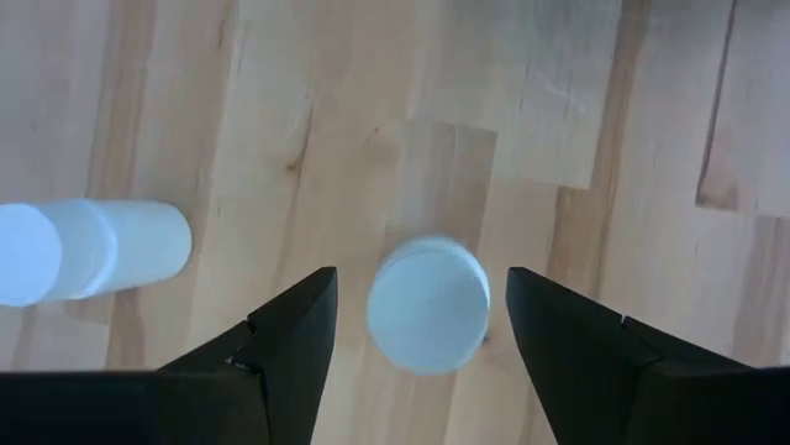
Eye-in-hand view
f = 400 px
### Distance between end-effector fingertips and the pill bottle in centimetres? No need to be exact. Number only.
1

